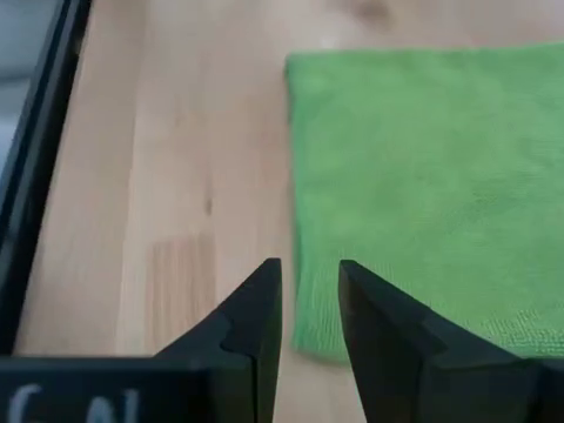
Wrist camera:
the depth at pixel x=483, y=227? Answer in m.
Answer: 0.191 m.
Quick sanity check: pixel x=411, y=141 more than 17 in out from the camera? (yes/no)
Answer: No.
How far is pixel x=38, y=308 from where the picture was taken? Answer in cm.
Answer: 18.4 cm.
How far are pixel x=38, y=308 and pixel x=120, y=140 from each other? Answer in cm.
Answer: 10.7 cm.
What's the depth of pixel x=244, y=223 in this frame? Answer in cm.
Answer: 20.0 cm.
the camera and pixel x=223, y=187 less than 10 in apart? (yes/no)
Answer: Yes.
